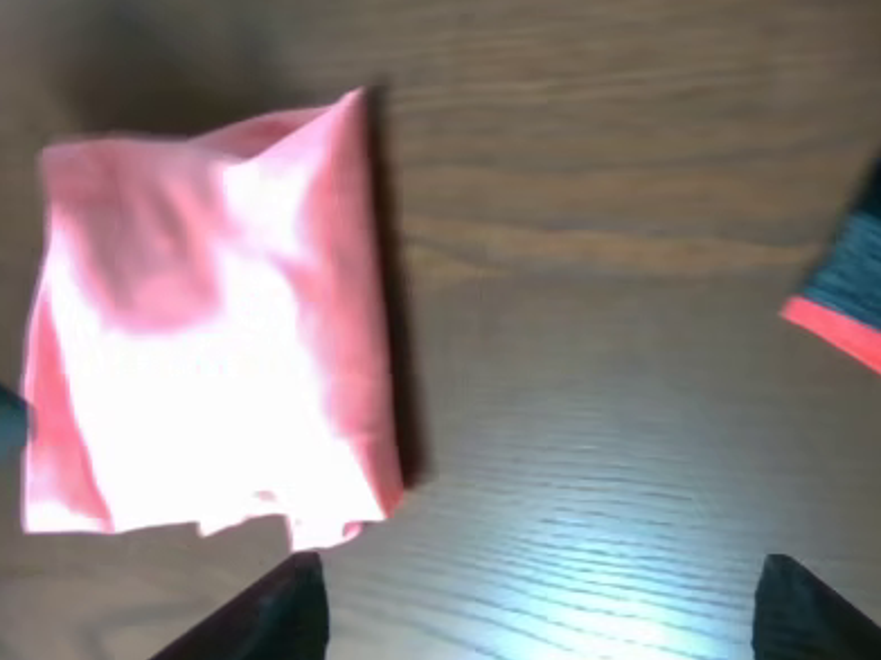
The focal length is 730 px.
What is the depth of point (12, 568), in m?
0.457
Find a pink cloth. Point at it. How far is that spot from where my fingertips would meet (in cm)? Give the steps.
Where the fingertips would meet: at (539, 611), depth ≈ 9.5 cm
Pink cloth: at (210, 379), depth ≈ 34.1 cm
Ahead = object depth − fingertip depth = 34.1 − 9.5 = 24.6 cm
Right of the fingertips ≈ -15.4 cm
Down from the fingertips ≈ -1.8 cm
Straight-line distance = √(ahead² + right² + down²) = √(24.6² + (-15.4)² + (-1.8)²) = 29.1 cm
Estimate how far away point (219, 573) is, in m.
0.397
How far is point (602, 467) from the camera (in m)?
0.318
